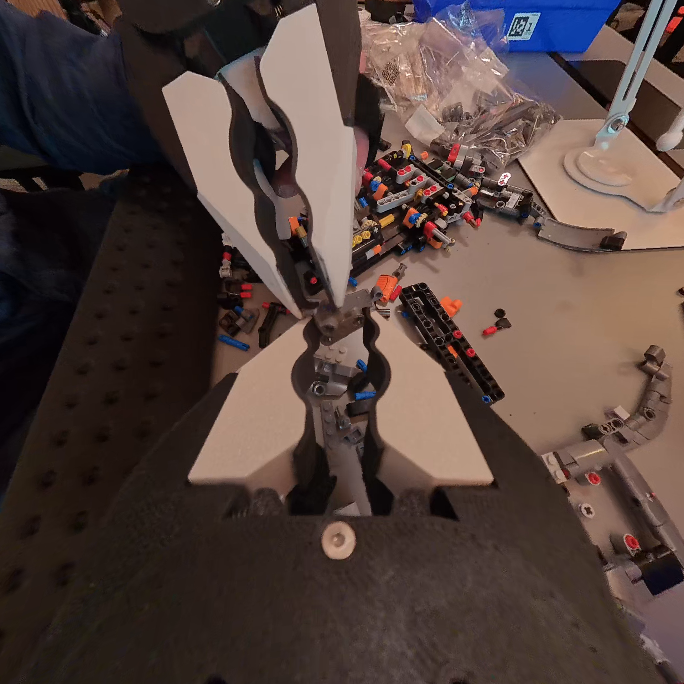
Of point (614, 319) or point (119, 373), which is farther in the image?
point (614, 319)

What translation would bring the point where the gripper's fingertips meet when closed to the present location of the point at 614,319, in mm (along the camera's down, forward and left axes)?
(-3, 83, -224)

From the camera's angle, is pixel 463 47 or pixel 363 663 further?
pixel 463 47

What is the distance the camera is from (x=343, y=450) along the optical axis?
0.183 m

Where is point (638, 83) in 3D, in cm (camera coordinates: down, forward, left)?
(-27.8, 30.8, -31.9)

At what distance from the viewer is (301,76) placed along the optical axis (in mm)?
101

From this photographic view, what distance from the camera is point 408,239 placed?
0.859 feet

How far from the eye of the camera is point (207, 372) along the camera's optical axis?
0.644 feet

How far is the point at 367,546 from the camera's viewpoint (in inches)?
1.93

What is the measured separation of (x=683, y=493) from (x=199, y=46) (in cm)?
33.9

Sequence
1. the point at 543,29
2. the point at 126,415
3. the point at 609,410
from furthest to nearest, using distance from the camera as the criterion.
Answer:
the point at 543,29
the point at 609,410
the point at 126,415

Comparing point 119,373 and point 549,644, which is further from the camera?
point 119,373

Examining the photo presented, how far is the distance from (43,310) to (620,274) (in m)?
0.509

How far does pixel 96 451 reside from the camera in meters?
0.161

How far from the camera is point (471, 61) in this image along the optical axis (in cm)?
33.5

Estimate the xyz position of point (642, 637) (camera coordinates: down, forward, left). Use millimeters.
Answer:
(130, 126, -132)

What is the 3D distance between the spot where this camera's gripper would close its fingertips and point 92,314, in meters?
0.184

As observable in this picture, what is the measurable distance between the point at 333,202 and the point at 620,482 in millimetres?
225

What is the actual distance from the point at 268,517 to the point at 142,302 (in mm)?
212

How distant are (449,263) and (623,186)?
0.227m

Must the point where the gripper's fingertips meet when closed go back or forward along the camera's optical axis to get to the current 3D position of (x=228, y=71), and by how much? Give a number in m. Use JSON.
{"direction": "back", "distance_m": 0.032}

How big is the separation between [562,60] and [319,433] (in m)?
0.709

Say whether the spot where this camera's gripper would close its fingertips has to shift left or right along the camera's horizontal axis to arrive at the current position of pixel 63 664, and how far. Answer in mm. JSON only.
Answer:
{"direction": "left", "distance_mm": 39}

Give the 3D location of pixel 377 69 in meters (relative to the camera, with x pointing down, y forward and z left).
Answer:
(-0.309, 0.325, -0.041)

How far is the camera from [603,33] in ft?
1.742

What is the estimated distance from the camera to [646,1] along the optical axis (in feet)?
5.961

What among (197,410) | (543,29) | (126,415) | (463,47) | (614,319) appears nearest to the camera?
(197,410)
